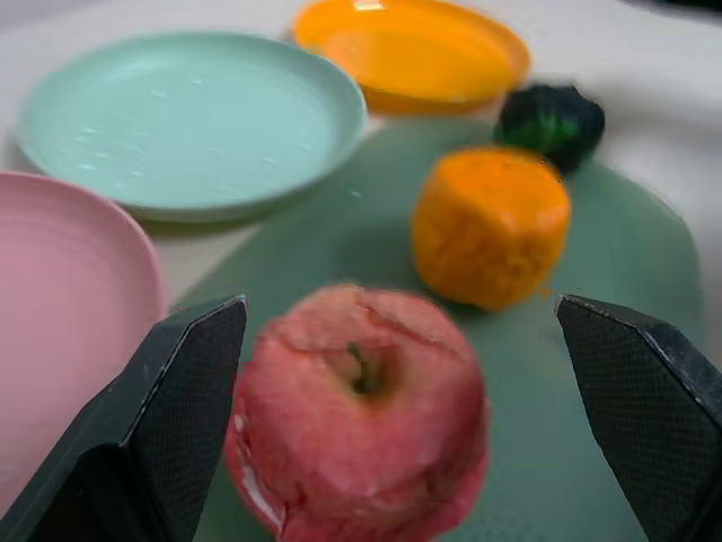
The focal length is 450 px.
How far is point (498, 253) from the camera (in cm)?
18.1
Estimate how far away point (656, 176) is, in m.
0.306
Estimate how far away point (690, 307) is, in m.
0.228
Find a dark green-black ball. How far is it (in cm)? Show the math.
Pixel: (549, 121)
Edge pixels: (505, 101), (598, 144)
Span in pixels = sqrt((598 - 505)^2 + (144 - 101)^2) = 102 px
Actual span: about 5.9 cm
Distance = focal length * actual span / span in pixels = 450 * 5.9 / 102 = 26.0 cm
